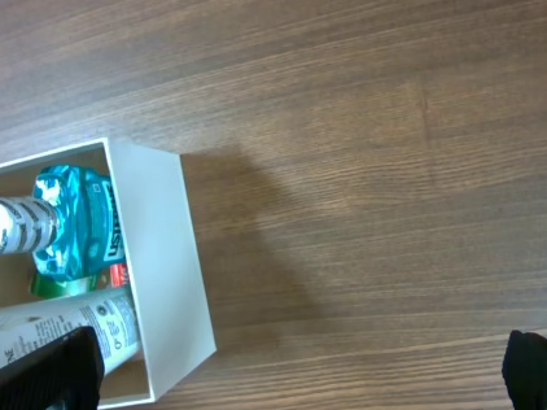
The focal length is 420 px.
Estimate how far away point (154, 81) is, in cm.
40.2
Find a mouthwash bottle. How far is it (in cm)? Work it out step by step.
Pixel: (60, 223)
Opposite edges: (34, 187), (53, 279)
Size in the image = sqrt((53 - 34)^2 + (279 - 187)^2) = 94 px
Physical size ≈ 5.9 cm
Distance = focal length * physical size / size in the image = 420 * 5.9 / 94 = 26.4 cm
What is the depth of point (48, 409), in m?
0.077
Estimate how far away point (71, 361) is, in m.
0.082
